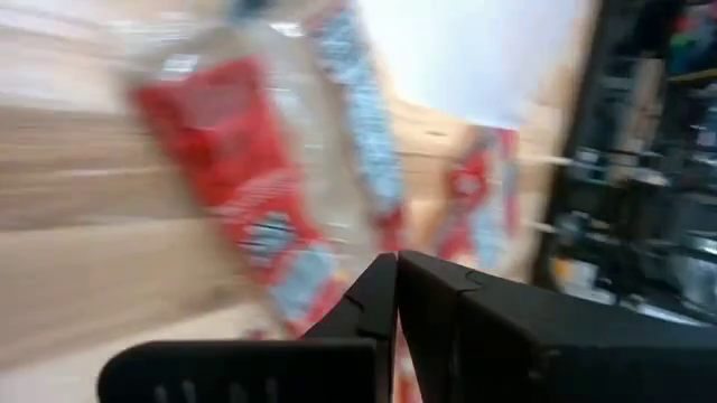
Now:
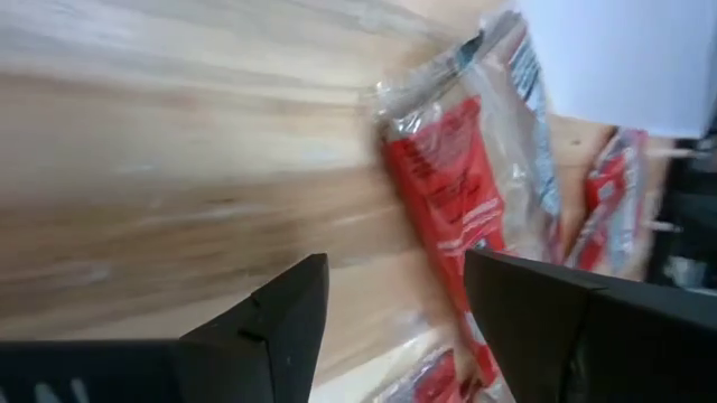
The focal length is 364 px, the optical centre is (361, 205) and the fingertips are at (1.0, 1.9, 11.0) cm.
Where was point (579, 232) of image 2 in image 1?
[439, 222]
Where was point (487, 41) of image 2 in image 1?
[288, 3]
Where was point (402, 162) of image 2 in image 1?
[154, 113]
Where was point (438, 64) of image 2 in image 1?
[206, 13]
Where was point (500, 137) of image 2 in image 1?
[299, 105]
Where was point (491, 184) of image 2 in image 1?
[284, 153]
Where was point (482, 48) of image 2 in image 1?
[278, 8]
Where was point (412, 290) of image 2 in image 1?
[208, 263]
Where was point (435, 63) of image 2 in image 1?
[202, 11]
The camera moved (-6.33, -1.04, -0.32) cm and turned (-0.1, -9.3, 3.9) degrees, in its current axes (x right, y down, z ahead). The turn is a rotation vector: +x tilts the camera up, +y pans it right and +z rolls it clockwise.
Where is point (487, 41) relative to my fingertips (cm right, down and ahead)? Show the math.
In image 1: (288, 3)
Lens distortion: small
With the camera's turn undone = (288, 3) rotated by (0.1, 9.3, -3.9) degrees = (335, 10)
Shift in x = 335 - 487 = -152 px
Pixels from centre = 335 - 361 = -26 px
Depth = (focal length · move right - pixels from centre · move ahead) / shift = (364 · (-6.33) - (-26) · (-0.32)) / (-152) = (-2304.12 - 8.32) / (-152) = -2312.44 / (-152) = 15.2 cm
Right of the camera = (x - centre x) · depth / focal length = (487 - 361) · 15.2 / 364 = 5.3 cm
Down from the camera = (y - centre y) · depth / focal length = (41 - 205) · 15.2 / 364 = -6.8 cm
From the fingertips = (right, down, depth) - fingertips = (5.3, -6.8, 15.2) - (1.0, 1.9, 11.0) = (4.3, -8.7, 4.2) cm
Between the fingers? no
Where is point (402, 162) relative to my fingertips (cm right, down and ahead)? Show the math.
In image 1: (154, 113)
Lens distortion: small
With the camera's turn undone = (154, 113) rotated by (0.1, 9.3, -3.9) degrees = (221, 130)
Shift in x = 221 - 402 = -181 px
Pixels from centre = 221 - 361 = -140 px
Depth = (focal length · move right - pixels from centre · move ahead) / shift = (364 · (-6.33) - (-140) · (-0.32)) / (-181) = (-2304.12 - 44.8) / (-181) = -2348.92 / (-181) = 13.0 cm
Right of the camera = (x - centre x) · depth / focal length = (402 - 361) · 13.0 / 364 = 1.5 cm
Down from the camera = (y - centre y) · depth / focal length = (162 - 205) · 13.0 / 364 = -1.5 cm
From the fingertips = (right, down, depth) - fingertips = (1.5, -1.5, 13.0) - (1.0, 1.9, 11.0) = (0.5, -3.4, 2.0) cm
Between the fingers? no
